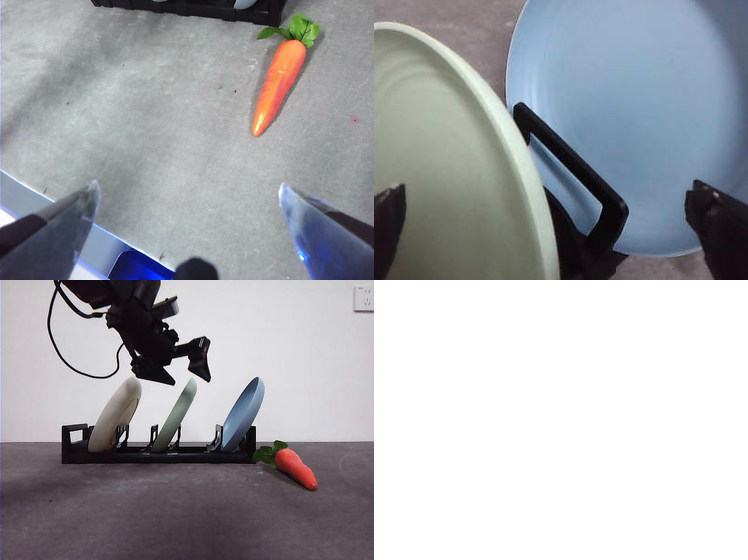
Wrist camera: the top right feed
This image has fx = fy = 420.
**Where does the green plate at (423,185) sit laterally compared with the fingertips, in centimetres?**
6.1 centimetres to the left

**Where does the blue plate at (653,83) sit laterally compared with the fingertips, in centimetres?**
6.6 centimetres to the right

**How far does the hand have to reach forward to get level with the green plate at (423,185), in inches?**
around 2.6 inches

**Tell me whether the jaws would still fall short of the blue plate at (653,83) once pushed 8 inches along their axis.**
no

